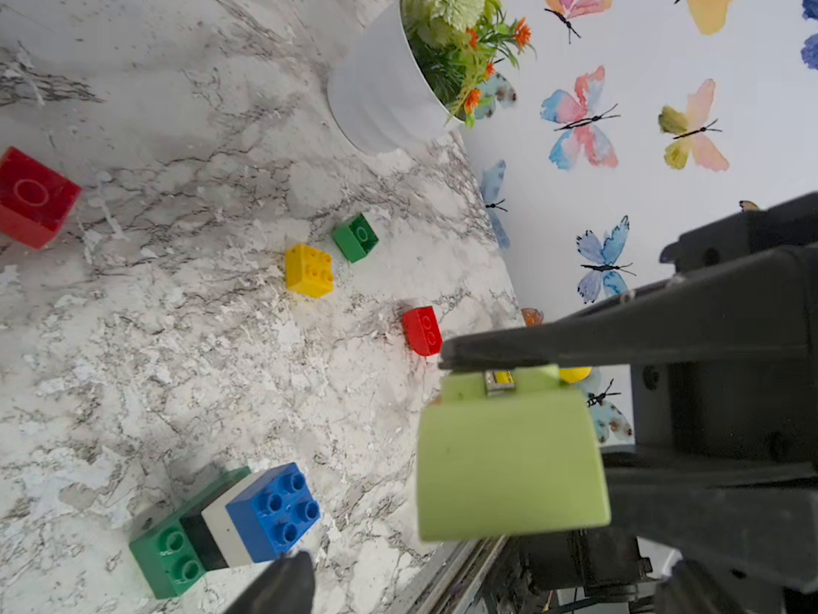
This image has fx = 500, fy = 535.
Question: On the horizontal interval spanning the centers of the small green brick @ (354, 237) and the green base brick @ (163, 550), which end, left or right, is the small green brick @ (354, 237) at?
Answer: right

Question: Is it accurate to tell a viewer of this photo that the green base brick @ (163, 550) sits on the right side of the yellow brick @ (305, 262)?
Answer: no

